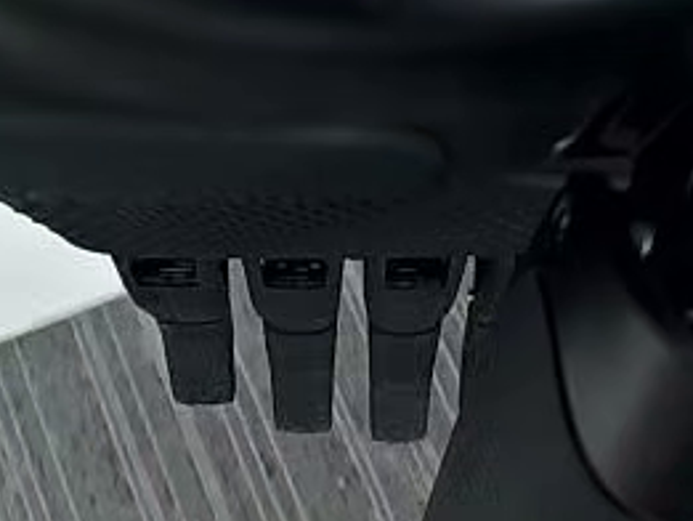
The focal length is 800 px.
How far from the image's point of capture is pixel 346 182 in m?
0.068

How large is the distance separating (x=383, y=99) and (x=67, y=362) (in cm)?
58.1

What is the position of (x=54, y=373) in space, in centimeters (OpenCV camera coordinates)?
(-21.5, 8.4, 59.2)

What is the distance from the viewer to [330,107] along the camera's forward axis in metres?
0.059

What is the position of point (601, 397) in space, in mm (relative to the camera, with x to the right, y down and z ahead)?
(19, 10, 60)

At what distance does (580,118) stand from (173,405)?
0.547 meters

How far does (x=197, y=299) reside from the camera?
0.125 meters

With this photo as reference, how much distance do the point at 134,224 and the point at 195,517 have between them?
0.502m

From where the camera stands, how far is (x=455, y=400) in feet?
1.751

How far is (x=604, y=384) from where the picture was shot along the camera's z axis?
60 millimetres

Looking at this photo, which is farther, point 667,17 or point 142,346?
point 142,346

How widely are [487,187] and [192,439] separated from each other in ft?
1.732

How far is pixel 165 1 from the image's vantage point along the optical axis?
5.3 centimetres

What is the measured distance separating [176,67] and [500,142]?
0.93 inches

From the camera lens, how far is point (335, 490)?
1.775 feet

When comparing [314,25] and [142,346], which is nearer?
[314,25]

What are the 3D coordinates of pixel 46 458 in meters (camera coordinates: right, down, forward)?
(-0.217, 0.143, 0.571)

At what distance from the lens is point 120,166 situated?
67mm

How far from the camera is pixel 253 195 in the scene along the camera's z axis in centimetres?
7.2
